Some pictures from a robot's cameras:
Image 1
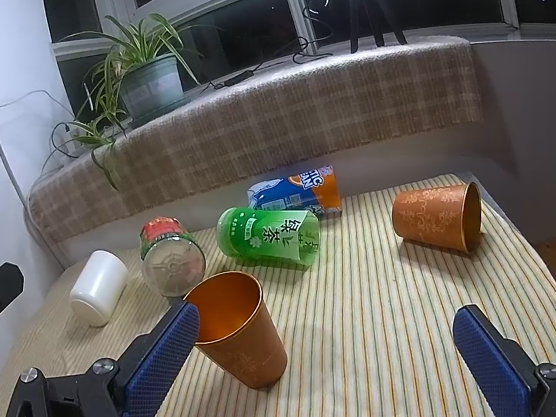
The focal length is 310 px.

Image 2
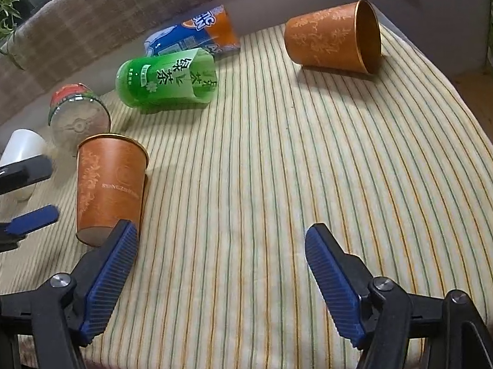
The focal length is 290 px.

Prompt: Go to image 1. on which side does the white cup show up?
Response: left

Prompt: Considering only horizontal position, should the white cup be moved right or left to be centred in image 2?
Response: right

